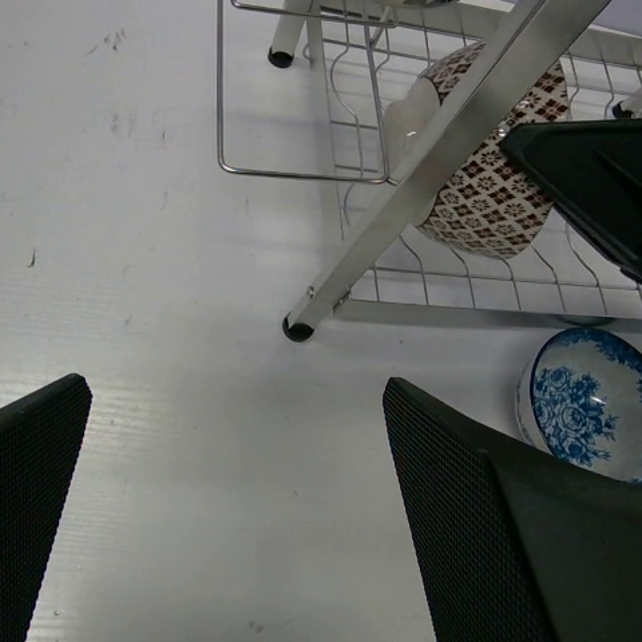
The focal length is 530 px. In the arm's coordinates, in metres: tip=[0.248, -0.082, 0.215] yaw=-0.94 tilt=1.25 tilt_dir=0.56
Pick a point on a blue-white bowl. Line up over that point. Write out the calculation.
Blue-white bowl: pixel (594, 407)
Spot straight below the gripper: (173, 462)
Gap right in the image ~ 0.318 m
Gap up in the image ~ 0.050 m
Image right, in the arm's axes = (cos(yaw), sin(yaw)) = (cos(-0.94), sin(-0.94)) = (0.590, -0.808)
Image up, in the arm's axes = (-sin(yaw), cos(yaw)) = (0.808, 0.590)
Move = gap right * image right + gap up * image up = 0.318 * (0.590, -0.808) + 0.050 * (0.808, 0.590) = (0.228, -0.227) m
Goal = tip + move = (0.248, -0.082) + (0.228, -0.227) = (0.476, -0.309) m
Length of the move = sqrt(0.228**2 + (-0.227)**2) = 0.322 m
Already lined up (within 0.02 m)? 0.322 >= 0.02, so no
